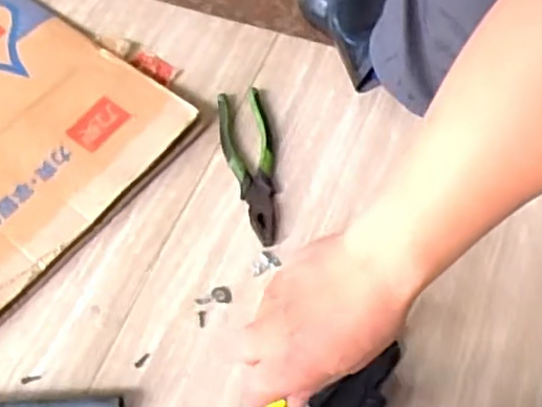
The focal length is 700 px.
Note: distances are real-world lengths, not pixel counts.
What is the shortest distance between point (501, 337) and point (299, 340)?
32.2 centimetres

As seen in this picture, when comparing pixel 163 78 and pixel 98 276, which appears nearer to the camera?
pixel 98 276

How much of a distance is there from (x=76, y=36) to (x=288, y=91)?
0.879ft

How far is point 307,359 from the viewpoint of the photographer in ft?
1.314

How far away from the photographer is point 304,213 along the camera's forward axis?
750 mm

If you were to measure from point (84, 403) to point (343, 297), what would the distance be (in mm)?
353

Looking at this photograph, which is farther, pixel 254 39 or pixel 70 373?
pixel 254 39

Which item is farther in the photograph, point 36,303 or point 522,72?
point 36,303

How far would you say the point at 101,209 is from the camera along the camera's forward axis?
2.445 ft

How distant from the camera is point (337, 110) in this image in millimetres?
811

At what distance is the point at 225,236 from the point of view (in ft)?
2.423

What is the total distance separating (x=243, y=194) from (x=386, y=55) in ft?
0.687

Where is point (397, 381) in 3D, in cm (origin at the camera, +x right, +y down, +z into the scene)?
(11.6, 16.2, 63.7)

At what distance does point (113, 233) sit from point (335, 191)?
241 mm

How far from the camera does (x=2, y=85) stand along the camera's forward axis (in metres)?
0.844

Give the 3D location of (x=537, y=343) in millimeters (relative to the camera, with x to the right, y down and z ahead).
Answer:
(247, 130, 641)

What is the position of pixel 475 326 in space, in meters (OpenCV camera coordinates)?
(0.194, 0.117, 0.659)

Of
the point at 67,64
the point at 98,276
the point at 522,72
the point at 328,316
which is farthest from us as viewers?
the point at 67,64

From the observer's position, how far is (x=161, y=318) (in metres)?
0.704

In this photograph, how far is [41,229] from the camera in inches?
29.19

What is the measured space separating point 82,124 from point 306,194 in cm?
26.6

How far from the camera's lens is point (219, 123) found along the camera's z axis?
80.3cm

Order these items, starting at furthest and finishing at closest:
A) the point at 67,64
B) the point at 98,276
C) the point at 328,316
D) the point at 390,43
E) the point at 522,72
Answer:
1. the point at 67,64
2. the point at 98,276
3. the point at 390,43
4. the point at 328,316
5. the point at 522,72
